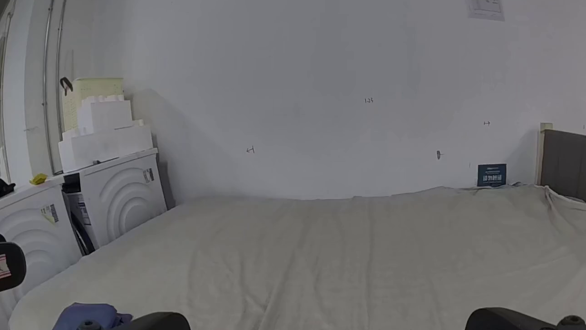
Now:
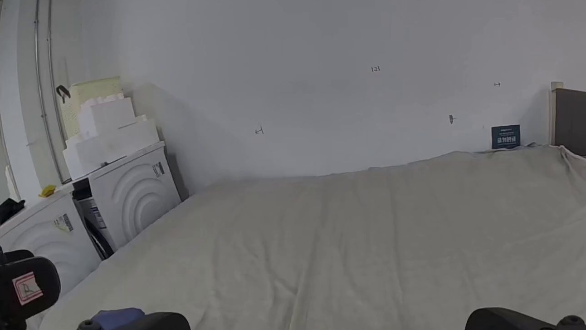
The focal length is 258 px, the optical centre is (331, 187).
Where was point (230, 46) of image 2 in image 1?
[232, 63]
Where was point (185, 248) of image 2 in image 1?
[164, 255]
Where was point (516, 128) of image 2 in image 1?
[502, 167]
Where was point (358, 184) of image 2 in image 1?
[340, 212]
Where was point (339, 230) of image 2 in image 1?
[315, 254]
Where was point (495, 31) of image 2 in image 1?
[489, 70]
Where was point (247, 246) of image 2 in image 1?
[224, 260]
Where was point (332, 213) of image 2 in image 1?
[311, 237]
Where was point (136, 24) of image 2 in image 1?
[145, 29]
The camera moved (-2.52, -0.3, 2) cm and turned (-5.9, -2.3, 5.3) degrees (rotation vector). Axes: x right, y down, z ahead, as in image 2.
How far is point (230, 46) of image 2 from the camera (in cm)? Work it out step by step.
In image 1: (232, 63)
Lens distortion: too large to triangulate
Depth by eye ≈ 117.4 cm
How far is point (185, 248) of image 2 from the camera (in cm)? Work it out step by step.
In image 1: (164, 255)
Lens distortion: too large to triangulate
Depth by eye ≈ 77.5 cm
